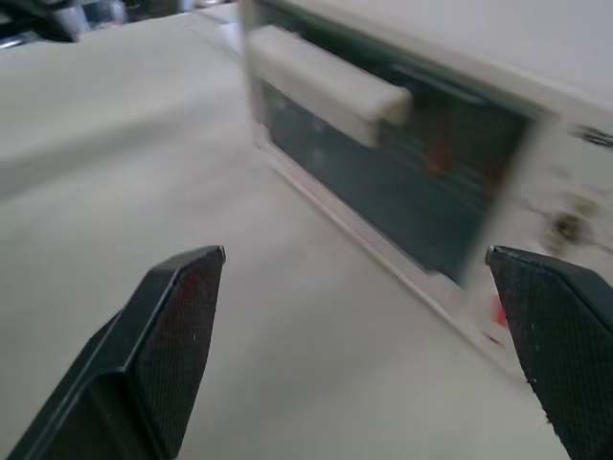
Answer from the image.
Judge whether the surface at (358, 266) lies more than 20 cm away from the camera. yep
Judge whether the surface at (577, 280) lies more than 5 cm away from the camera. yep
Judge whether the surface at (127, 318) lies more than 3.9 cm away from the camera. yep
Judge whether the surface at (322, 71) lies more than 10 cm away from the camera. yep
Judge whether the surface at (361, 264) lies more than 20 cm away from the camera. yep
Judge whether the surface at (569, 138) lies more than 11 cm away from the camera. yep
